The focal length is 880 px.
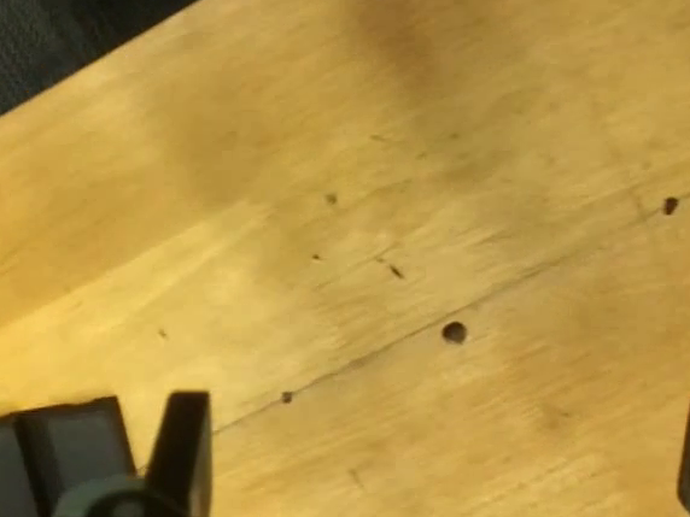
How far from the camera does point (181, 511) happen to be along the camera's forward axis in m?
0.11

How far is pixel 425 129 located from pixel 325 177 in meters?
0.04

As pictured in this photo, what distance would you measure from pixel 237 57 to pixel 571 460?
0.20 meters

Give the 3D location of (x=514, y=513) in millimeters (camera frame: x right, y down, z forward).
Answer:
(69, 105, 363)

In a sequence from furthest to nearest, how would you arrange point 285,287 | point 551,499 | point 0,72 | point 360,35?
point 0,72
point 551,499
point 285,287
point 360,35

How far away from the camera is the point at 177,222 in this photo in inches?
12.88

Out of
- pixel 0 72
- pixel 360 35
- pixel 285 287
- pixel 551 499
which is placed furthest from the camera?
pixel 0 72

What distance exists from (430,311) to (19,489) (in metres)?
0.17

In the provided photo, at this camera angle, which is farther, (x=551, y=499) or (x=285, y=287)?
(x=551, y=499)

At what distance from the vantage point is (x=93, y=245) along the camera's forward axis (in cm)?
32.7

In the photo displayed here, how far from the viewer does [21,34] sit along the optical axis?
1.10 metres

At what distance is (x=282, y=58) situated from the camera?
0.32m

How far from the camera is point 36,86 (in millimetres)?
1121

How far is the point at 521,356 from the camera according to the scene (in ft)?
1.14

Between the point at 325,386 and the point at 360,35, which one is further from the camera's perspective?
the point at 325,386

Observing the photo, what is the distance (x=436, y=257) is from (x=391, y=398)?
0.06 meters

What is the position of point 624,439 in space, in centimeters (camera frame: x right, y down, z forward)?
(11.0, 7.2, 35.7)

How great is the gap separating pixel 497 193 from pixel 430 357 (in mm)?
68

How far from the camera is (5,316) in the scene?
33.2 centimetres

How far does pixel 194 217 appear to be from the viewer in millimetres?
327

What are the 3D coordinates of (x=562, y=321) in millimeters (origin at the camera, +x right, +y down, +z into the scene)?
(82, 24, 343)

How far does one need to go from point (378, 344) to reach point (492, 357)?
1.76 inches
